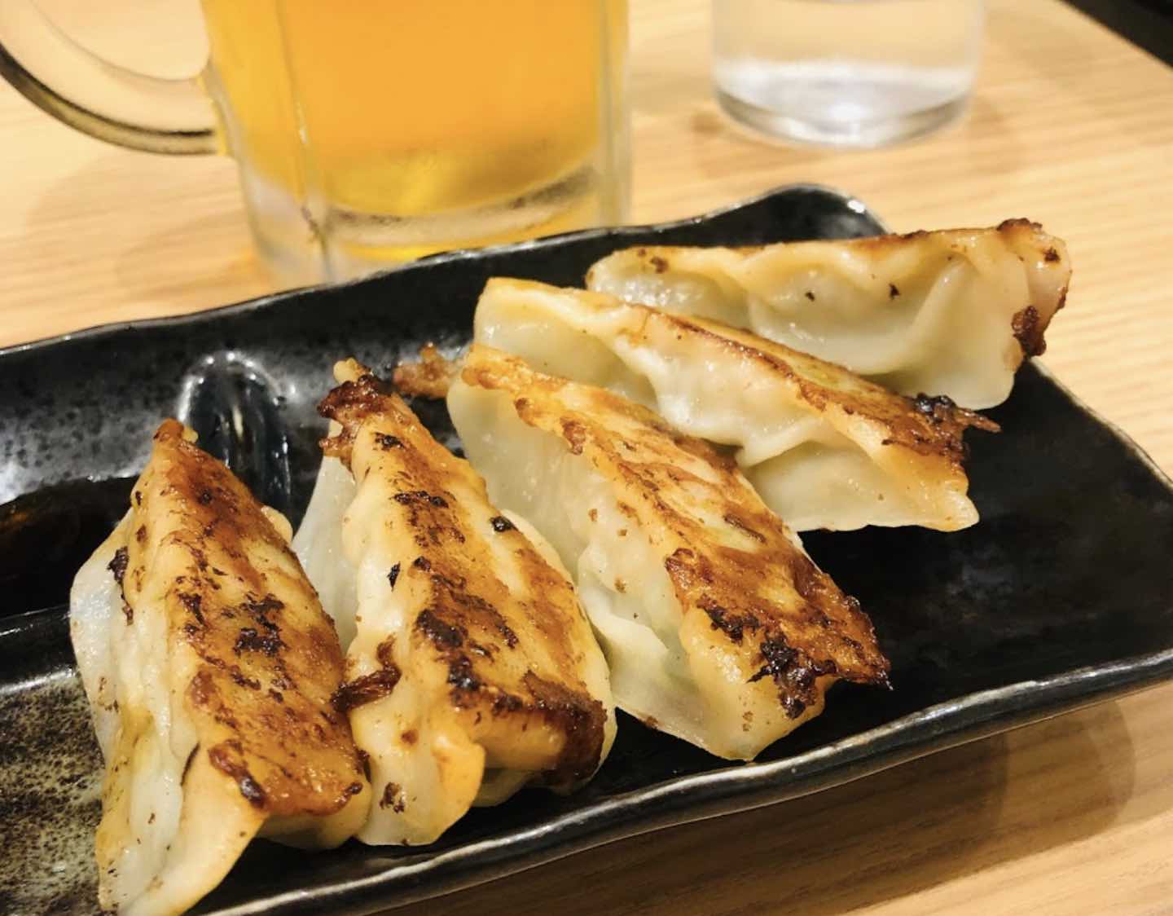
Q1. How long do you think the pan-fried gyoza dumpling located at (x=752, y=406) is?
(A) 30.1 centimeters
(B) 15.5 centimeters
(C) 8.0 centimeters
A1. C

